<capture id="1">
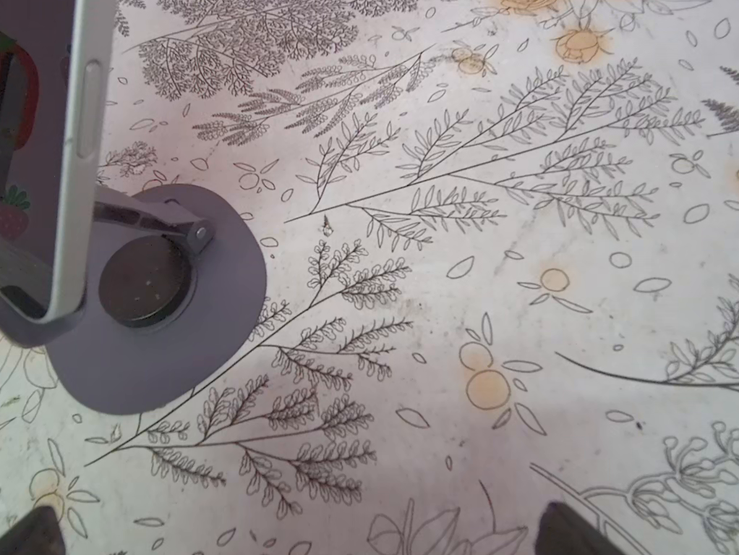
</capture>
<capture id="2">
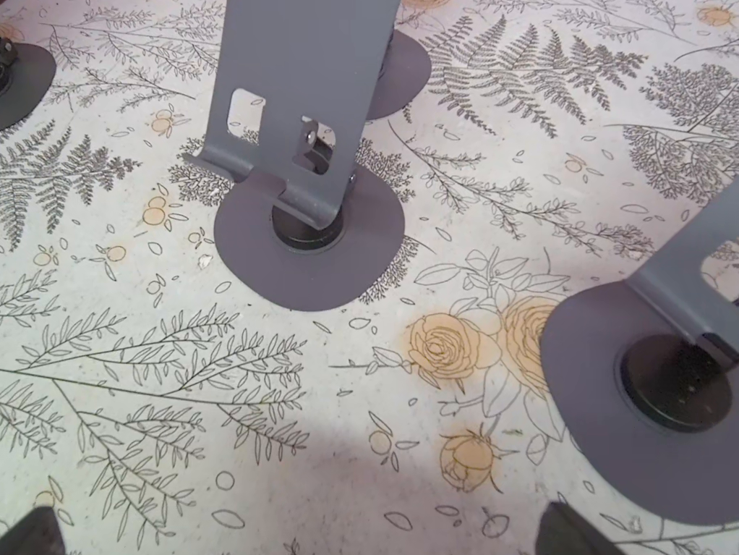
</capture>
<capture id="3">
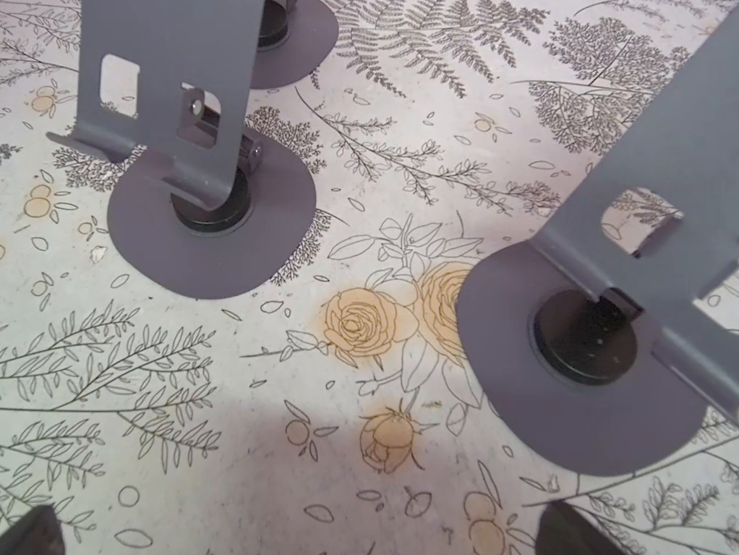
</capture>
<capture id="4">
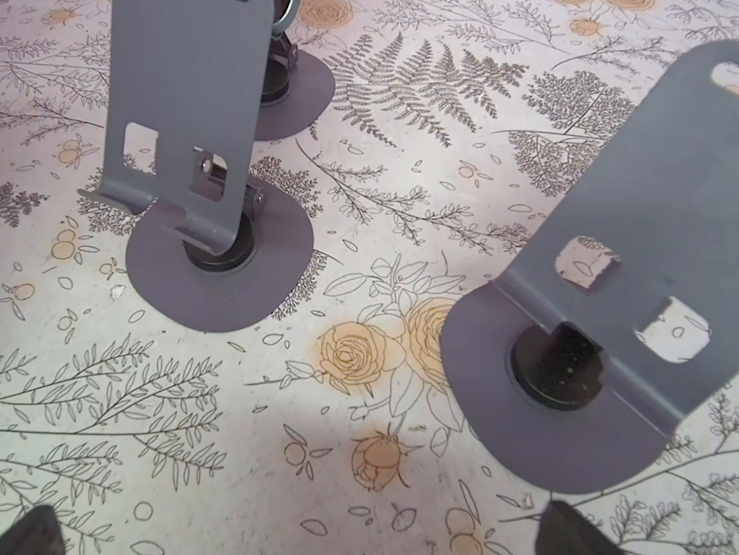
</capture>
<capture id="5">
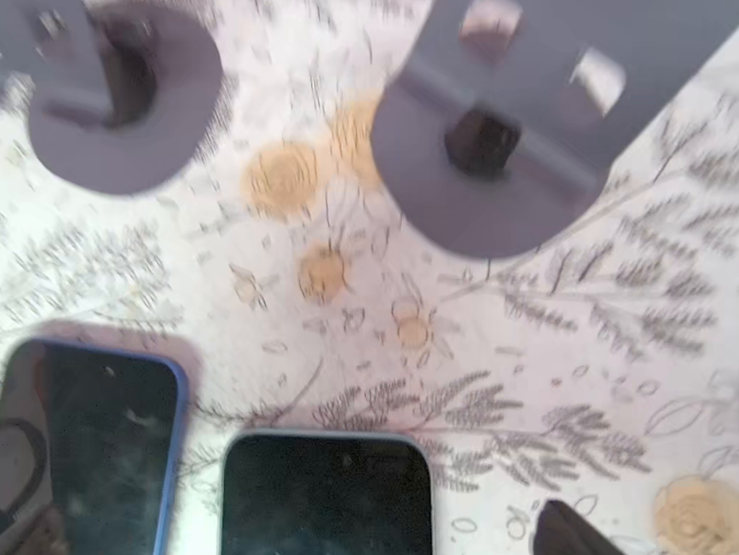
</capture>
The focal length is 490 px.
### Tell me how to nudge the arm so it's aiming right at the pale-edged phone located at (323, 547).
right 1.0 centimeters, down 7.1 centimeters

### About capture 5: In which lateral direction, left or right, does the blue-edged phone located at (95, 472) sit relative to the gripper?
left

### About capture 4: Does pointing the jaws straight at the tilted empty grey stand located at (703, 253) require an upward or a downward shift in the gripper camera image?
up

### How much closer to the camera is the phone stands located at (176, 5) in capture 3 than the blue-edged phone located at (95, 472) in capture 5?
4.1 centimeters

